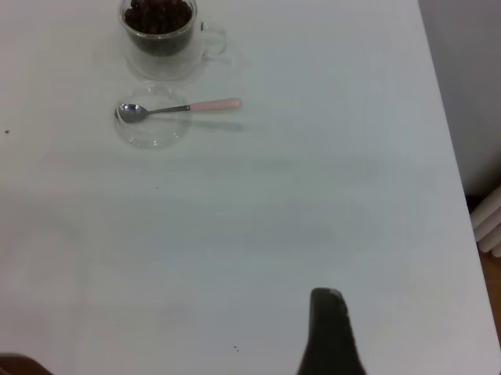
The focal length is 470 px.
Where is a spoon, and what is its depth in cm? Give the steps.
Position in the image: (131, 112)
Endpoints: (119, 113), (239, 107)
Size in pixels = sqrt((239 - 119)^2 + (113 - 107)^2) = 120 px
Physical size: about 13.7 cm
Depth = focal length * physical size / size in pixels = 470 * 13.7 / 120 = 53.7 cm
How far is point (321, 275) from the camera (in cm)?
47.0
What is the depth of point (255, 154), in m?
0.531
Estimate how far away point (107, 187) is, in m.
0.502
